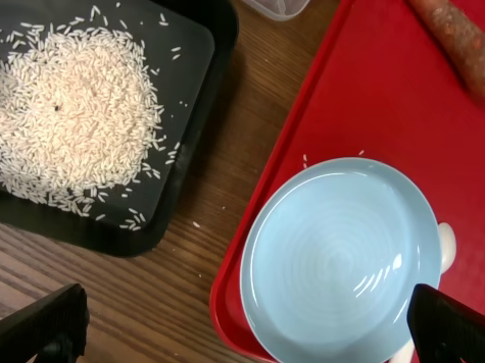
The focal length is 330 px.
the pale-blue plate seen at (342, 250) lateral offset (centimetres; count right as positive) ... 8.1
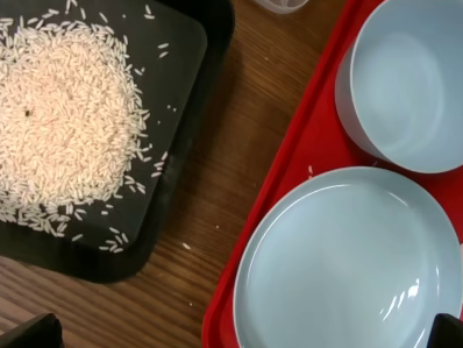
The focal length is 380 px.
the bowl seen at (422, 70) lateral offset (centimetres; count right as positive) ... 13.6
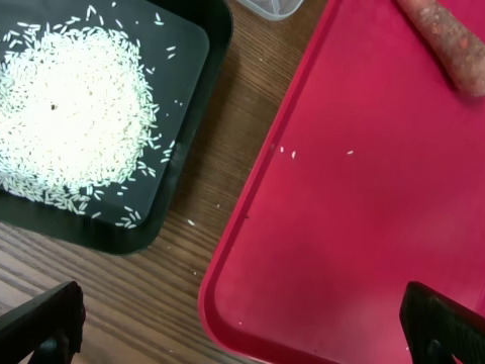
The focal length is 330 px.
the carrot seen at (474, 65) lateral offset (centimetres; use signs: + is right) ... 19.9
